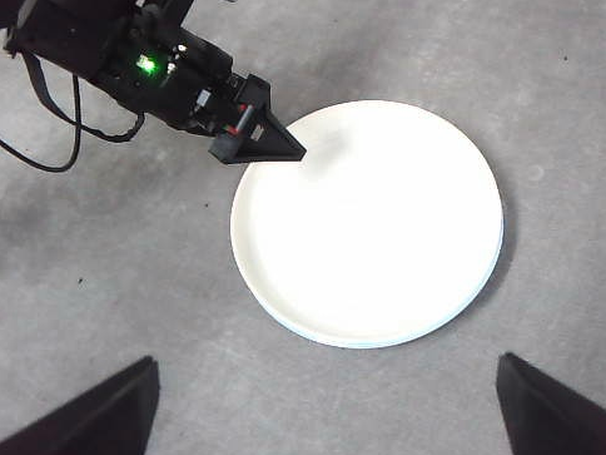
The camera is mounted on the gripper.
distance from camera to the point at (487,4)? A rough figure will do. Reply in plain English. Close to 544 mm.
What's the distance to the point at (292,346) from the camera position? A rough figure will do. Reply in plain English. 412 mm or so.
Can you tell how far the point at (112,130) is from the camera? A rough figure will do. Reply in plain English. Somewhere near 562 mm.
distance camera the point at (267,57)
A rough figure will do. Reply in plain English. Its depth is about 574 mm.
